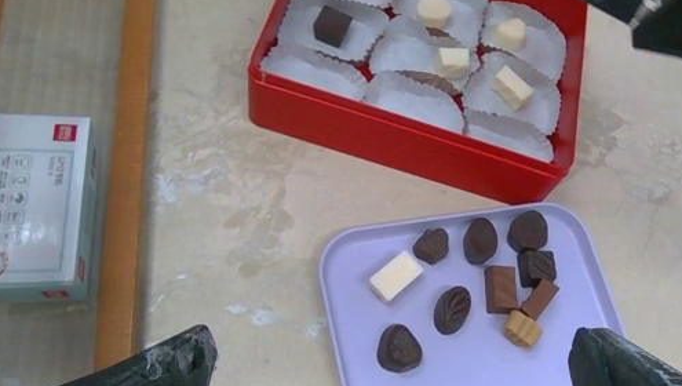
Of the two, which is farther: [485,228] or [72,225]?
[485,228]

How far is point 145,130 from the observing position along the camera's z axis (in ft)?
1.456

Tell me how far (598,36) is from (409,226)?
31.2 cm

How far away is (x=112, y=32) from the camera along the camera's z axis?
19.58 inches

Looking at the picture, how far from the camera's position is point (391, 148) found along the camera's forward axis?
1.491ft

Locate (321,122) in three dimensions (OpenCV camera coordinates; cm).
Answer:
(-1.2, -5.1, 45.0)

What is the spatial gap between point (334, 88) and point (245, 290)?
0.563 ft

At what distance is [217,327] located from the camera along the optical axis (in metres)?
0.403

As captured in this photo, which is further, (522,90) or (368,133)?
(522,90)

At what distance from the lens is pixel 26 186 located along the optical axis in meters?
0.377

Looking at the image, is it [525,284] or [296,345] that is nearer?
[296,345]

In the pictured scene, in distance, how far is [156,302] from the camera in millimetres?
406

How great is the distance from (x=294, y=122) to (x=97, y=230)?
153 mm

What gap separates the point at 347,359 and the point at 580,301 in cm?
18.9

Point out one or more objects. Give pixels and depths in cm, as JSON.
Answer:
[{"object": "small white box", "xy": [29, 207], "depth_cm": 37.1}]

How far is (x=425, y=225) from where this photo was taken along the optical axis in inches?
17.62

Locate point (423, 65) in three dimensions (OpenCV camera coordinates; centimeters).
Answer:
(7.1, -10.7, 50.6)

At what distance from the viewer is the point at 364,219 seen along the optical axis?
45.2 centimetres
